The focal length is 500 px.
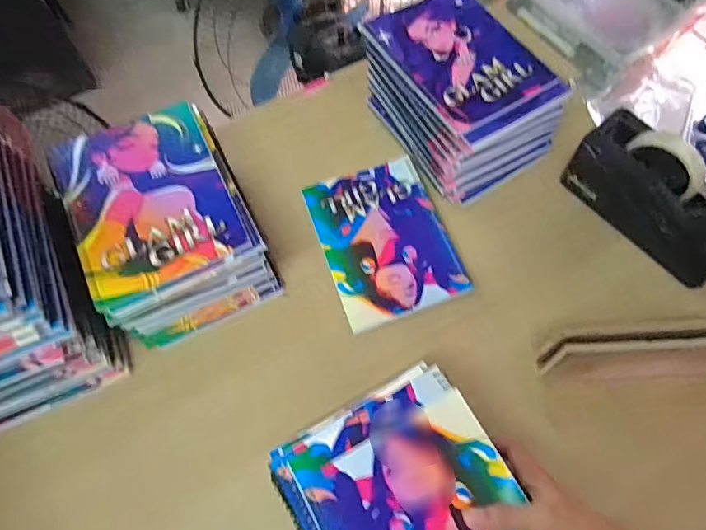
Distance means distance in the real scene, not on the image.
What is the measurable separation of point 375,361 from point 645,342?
267 mm

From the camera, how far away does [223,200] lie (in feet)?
1.653

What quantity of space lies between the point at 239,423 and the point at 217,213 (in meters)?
0.223

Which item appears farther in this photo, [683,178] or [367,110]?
[367,110]

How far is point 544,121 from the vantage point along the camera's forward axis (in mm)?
584

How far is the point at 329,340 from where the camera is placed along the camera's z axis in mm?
564

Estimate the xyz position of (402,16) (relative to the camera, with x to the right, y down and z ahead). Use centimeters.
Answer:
(6.2, -30.7, 60.2)

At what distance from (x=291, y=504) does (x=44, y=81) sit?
6.896 ft

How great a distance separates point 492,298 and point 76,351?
0.422m

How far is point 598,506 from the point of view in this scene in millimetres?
494

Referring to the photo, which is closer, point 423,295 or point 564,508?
point 564,508

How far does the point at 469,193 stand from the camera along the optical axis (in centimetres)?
61.8

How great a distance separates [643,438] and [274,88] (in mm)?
900

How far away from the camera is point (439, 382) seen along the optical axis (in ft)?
1.417

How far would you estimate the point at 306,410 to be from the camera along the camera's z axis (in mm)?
542

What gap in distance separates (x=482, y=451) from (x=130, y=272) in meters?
0.349

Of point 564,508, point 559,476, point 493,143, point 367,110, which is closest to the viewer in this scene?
point 564,508

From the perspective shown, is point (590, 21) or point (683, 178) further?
point (590, 21)

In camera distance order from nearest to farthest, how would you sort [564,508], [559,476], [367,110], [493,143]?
[564,508], [559,476], [493,143], [367,110]

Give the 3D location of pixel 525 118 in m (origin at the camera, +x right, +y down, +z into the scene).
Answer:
(0.200, -0.170, 0.562)

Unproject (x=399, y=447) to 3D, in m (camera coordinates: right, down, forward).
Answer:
(0.038, 0.144, 0.399)

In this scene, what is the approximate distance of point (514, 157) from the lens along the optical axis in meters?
0.604

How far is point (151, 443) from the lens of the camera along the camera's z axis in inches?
21.43
